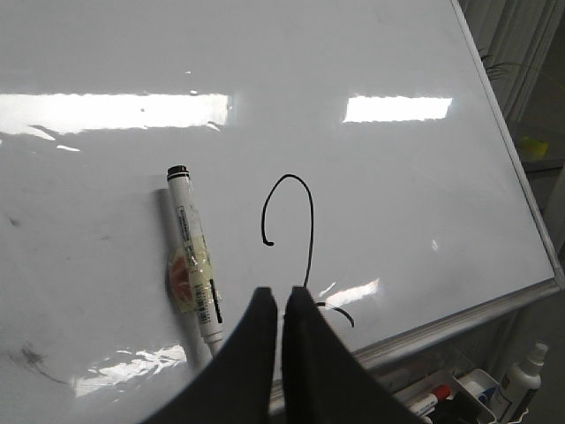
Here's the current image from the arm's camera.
**Estimate depth: the spot at pixel column 297, row 57. Use cm. No need to be exact.**
About 42 centimeters

**Estimate depth: the spot at pixel column 123, row 331. Use cm. No need to be exact.**
About 26 centimeters

**Estimate depth: the spot at pixel column 213, row 68. Use cm. No need to be exact.**
About 36 centimeters

**Estimate depth: the spot at pixel column 192, row 352. Use cm. No need to be exact.**
About 28 centimeters

**Estimate depth: the spot at pixel column 197, row 332. Use cm. No need to be exact.**
About 28 centimeters

**Estimate depth: the spot at pixel column 282, row 408. Use cm. No need to be exact.**
About 30 centimeters

**Along the viewing direction, how far away is the spot at pixel column 385, row 216, in cm? No need to be exact.**
About 42 centimeters

**Estimate the distance that separates the spot at pixel column 197, row 332 and the spot at pixel column 297, row 57. Use cm. No need to be exact.**
About 27 centimeters

